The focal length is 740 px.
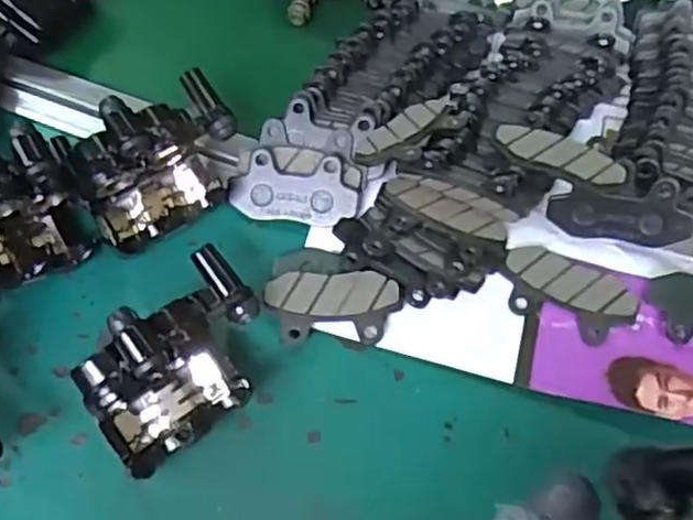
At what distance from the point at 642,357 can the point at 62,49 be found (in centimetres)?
40.0

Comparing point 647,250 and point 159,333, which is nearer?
point 159,333

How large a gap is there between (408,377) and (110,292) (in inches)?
6.61

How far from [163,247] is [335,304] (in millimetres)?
104

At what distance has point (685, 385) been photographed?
1.254ft

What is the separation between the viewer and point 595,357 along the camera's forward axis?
0.393m

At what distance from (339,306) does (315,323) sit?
1.6cm

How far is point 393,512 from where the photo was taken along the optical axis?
35.5cm

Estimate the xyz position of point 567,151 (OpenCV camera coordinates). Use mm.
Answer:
(120, -59, 407)

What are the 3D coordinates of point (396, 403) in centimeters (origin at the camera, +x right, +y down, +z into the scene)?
(2.5, 7.4, 37.9)

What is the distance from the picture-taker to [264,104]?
475 mm

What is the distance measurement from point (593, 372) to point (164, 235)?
238 millimetres

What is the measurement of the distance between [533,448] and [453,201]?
0.139m

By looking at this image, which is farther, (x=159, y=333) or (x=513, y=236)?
(x=513, y=236)

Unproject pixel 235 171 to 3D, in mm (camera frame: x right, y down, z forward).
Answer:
(-66, -52, 432)

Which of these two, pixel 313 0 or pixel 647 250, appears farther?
pixel 313 0

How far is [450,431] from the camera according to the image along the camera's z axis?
0.376 meters

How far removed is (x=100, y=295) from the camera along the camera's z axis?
0.398m

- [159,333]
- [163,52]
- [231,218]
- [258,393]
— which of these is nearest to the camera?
[159,333]

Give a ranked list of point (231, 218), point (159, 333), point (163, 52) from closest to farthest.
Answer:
1. point (159, 333)
2. point (231, 218)
3. point (163, 52)

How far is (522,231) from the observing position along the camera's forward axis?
16.77 inches

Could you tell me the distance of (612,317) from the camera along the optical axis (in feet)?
1.317

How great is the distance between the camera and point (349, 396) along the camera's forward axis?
378mm
